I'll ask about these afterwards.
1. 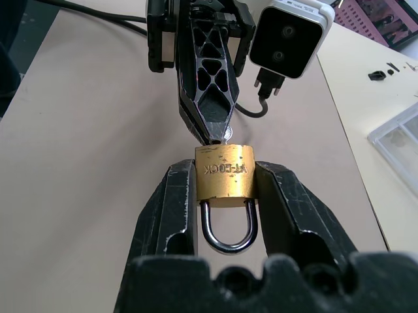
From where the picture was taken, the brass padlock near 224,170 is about 0.096 m away.
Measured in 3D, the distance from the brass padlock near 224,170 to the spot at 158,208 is 0.035 m.
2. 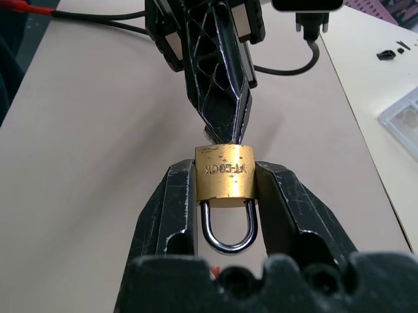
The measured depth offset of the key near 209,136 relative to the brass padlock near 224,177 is 0.023 m.
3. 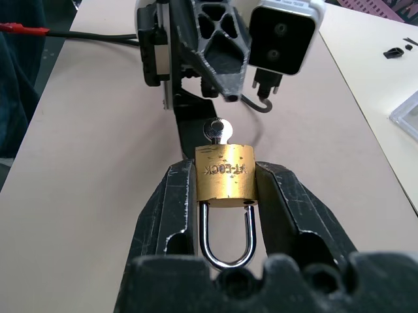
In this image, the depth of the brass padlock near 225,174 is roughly 0.099 m.
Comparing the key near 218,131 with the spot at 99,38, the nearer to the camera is the key near 218,131.
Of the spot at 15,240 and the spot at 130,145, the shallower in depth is the spot at 15,240.
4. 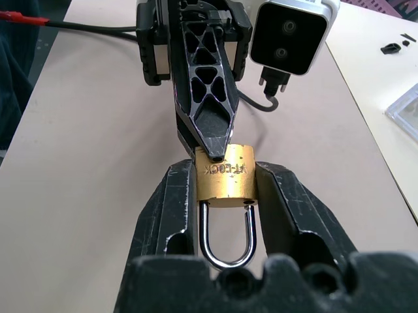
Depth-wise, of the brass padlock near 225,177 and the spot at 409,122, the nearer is the brass padlock near 225,177.
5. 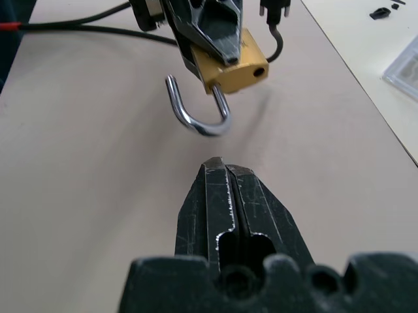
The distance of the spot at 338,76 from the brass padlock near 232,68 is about 0.231 m.
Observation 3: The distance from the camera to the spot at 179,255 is 0.061 m.
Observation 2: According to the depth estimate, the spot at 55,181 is 0.198 m from the camera.
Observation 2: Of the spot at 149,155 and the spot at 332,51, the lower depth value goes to the spot at 149,155.
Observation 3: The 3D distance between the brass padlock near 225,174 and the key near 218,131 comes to 0.025 m.
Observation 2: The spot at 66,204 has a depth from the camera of 0.192 m.
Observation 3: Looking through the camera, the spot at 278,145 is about 0.275 m away.
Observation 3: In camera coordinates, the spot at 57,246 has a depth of 0.183 m.
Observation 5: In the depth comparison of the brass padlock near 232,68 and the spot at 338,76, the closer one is the brass padlock near 232,68.
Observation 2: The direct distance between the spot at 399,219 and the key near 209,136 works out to 0.278 m.
